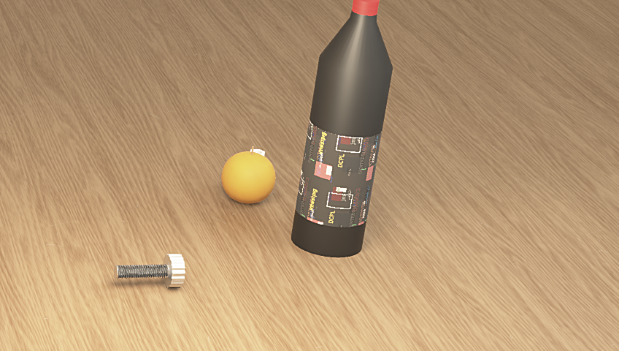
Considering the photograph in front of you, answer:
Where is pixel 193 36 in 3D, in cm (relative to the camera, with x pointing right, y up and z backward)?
(-18.4, 22.1, -299.2)

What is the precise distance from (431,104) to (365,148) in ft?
2.13

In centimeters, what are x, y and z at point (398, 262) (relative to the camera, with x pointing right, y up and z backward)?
(10.8, -10.5, -227.1)

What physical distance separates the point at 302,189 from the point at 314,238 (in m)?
0.06

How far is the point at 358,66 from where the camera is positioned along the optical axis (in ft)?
7.13

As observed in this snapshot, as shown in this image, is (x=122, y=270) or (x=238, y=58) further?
(x=238, y=58)

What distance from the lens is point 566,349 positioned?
6.937 ft

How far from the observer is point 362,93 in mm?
2182

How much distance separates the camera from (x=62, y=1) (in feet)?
10.05

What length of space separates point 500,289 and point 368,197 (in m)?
0.19

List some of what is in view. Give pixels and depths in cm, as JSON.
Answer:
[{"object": "bottle", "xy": [343, 137], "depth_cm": 220.1}]

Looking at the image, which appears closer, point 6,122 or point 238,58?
point 6,122

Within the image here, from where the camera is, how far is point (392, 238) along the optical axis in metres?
2.34

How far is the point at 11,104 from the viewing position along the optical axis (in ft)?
8.47

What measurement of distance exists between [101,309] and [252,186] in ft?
1.21

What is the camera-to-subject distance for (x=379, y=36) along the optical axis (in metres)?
2.19

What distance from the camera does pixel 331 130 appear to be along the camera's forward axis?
220.2 cm
